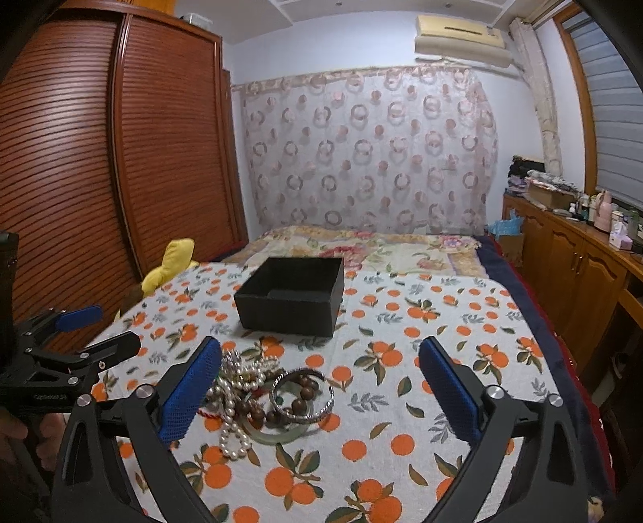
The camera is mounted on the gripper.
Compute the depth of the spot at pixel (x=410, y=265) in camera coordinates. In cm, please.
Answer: The distance between the lens and the spot at pixel (x=410, y=265) is 110.1 cm.
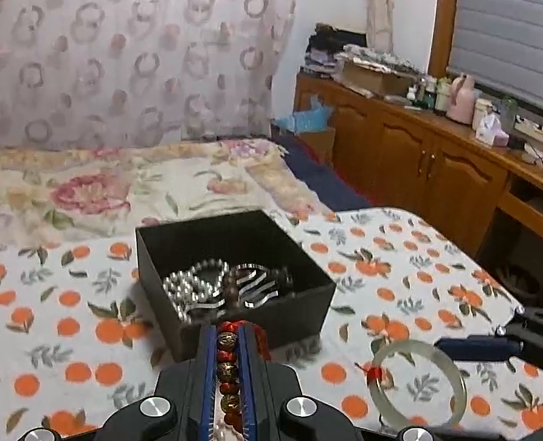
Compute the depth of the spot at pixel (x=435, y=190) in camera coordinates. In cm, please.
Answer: The distance between the lens and the spot at pixel (x=435, y=190) is 153.4 cm.
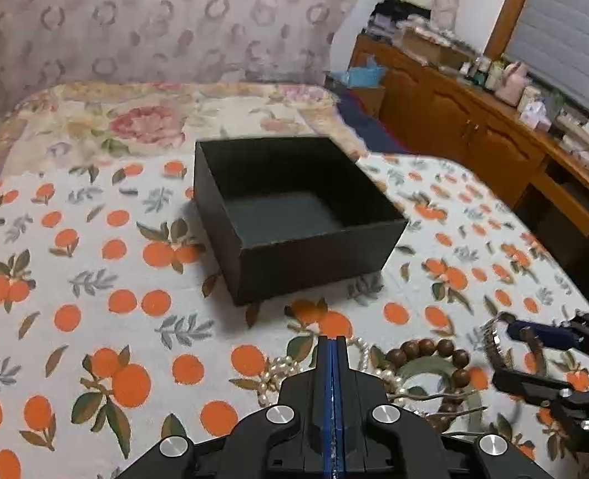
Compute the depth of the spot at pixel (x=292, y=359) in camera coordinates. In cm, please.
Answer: The distance between the lens and the spot at pixel (x=292, y=359) is 20.3 cm.
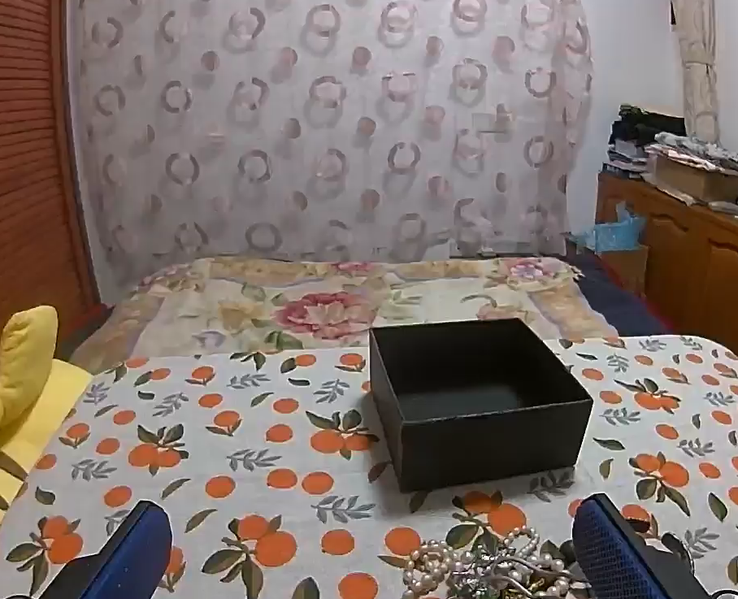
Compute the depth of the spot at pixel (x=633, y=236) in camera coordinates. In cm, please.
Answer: The distance between the lens and the spot at pixel (x=633, y=236) is 188.3 cm.
